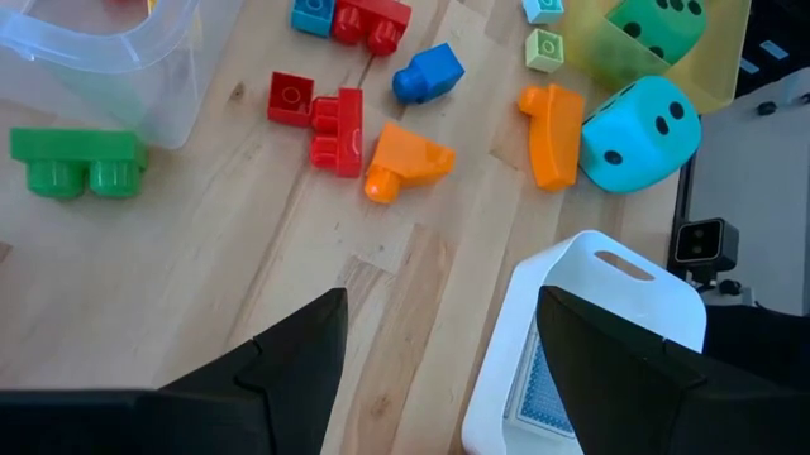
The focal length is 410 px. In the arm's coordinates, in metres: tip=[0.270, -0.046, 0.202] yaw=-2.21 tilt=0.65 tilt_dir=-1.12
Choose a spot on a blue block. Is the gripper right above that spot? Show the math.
Blue block: at (425, 73)
Spot straight below the gripper: (329, 315)
Error right in the image: about 0.068 m
Error up in the image: about 0.199 m
Image right, in the arm's axes = (cos(yaw), sin(yaw)) = (cos(-2.21), sin(-2.21)) = (-0.597, -0.803)
Image up, in the arm's axes = (-sin(yaw), cos(yaw)) = (0.803, -0.597)
Move = error right * image right + error up * image up = 0.068 * (-0.597, -0.803) + 0.199 * (0.803, -0.597) = (0.119, -0.173) m
Goal = tip + move = (0.270, -0.046) + (0.119, -0.173) = (0.389, -0.219) m
Length of the move = sqrt(0.119^2 + (-0.173)^2) = 0.210 m
Lined up (within 0.02 m)? 0.210 >= 0.02, so no
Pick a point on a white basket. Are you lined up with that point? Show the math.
White basket: at (581, 268)
Spot straight below the gripper: (329, 315)
Error right in the image: about 0.210 m
Error up in the image: about 0.040 m
Image right, in the arm's axes = (cos(yaw), sin(yaw)) = (cos(-2.21), sin(-2.21)) = (-0.597, -0.803)
Image up, in the arm's axes = (-sin(yaw), cos(yaw)) = (0.803, -0.597)
Move = error right * image right + error up * image up = 0.210 * (-0.597, -0.803) + 0.040 * (0.803, -0.597) = (-0.093, -0.193) m
Goal = tip + move = (0.270, -0.046) + (-0.093, -0.193) = (0.177, -0.239) m
Length of the move = sqrt((-0.093)^2 + (-0.193)^2) = 0.214 m
Lined up (within 0.02 m)? 0.214 >= 0.02, so no
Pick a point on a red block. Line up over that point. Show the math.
Red block: at (337, 130)
Spot straight below the gripper: (329, 315)
Error right in the image: about -0.003 m
Error up in the image: about 0.143 m
Image right, in the arm's axes = (cos(yaw), sin(yaw)) = (cos(-2.21), sin(-2.21)) = (-0.597, -0.803)
Image up, in the arm's axes = (-sin(yaw), cos(yaw)) = (0.803, -0.597)
Move = error right * image right + error up * image up = -0.003 * (-0.597, -0.803) + 0.143 * (0.803, -0.597) = (0.117, -0.083) m
Goal = tip + move = (0.270, -0.046) + (0.117, -0.083) = (0.387, -0.129) m
Length of the move = sqrt(0.117^2 + (-0.083)^2) = 0.143 m
Lined up to begin with (within 0.02 m)? 0.143 >= 0.02, so no
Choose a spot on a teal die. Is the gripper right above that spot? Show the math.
Teal die: at (639, 133)
Spot straight below the gripper: (329, 315)
Error right in the image: about 0.248 m
Error up in the image: about 0.153 m
Image right, in the arm's axes = (cos(yaw), sin(yaw)) = (cos(-2.21), sin(-2.21)) = (-0.597, -0.803)
Image up, in the arm's axes = (-sin(yaw), cos(yaw)) = (0.803, -0.597)
Move = error right * image right + error up * image up = 0.248 * (-0.597, -0.803) + 0.153 * (0.803, -0.597) = (-0.025, -0.290) m
Goal = tip + move = (0.270, -0.046) + (-0.025, -0.290) = (0.245, -0.336) m
Length of the move = sqrt((-0.025)^2 + (-0.290)^2) = 0.291 m
Lined up (within 0.02 m)? 0.291 >= 0.02, so no
